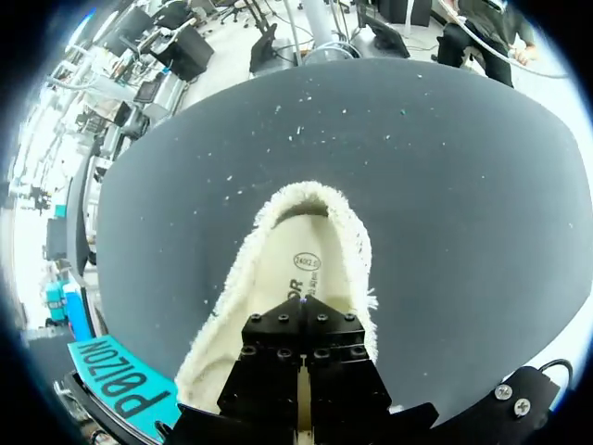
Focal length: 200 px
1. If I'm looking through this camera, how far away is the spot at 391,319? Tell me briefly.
12.7cm from the camera.
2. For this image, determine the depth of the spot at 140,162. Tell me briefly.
It's about 22.8cm away.
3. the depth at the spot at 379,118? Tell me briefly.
Maybe 14.0cm.
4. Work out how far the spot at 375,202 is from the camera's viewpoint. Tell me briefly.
Approximately 13.7cm.
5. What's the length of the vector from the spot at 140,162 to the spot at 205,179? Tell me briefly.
I'd say 18.6cm.
